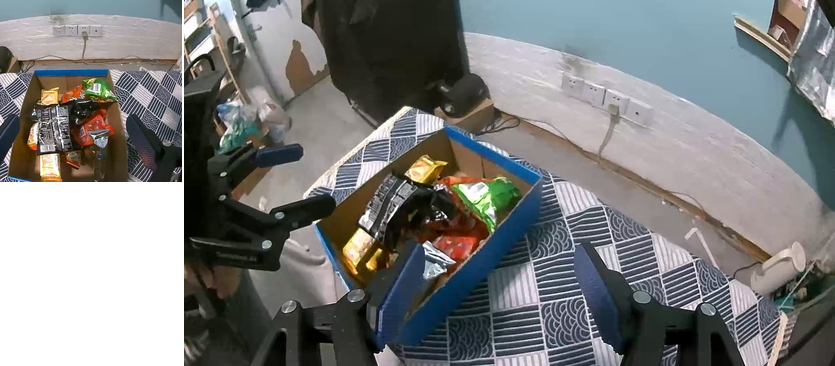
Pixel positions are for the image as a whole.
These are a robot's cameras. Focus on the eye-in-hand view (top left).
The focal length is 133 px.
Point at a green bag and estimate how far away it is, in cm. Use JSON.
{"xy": [98, 90], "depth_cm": 30.0}
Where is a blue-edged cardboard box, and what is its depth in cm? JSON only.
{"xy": [71, 73], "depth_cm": 39.1}
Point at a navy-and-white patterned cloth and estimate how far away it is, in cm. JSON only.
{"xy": [164, 104], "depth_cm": 40.2}
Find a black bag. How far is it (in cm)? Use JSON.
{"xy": [55, 129], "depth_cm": 23.9}
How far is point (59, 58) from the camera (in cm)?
108.2
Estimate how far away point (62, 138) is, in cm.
23.2
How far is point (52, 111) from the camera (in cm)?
25.5
